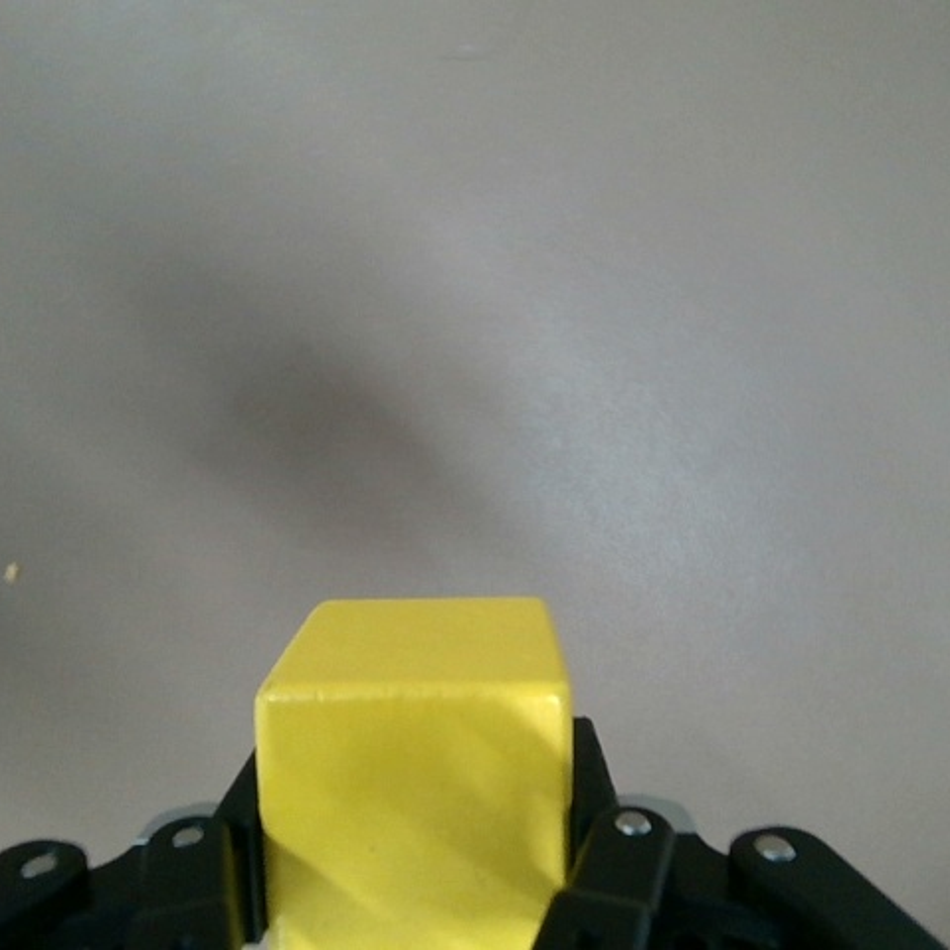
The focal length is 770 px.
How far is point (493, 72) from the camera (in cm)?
31.3
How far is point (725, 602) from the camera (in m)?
0.340
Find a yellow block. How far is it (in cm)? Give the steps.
Position in the image: (416, 717)
Opposite edges: (260, 773), (570, 773)
Apparent size = 570 - 260 = 310 px
Physical size ≈ 4.9 cm
Depth = focal length * physical size / apparent size = 770 * 4.9 / 310 = 12.2 cm
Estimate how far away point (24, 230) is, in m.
0.320
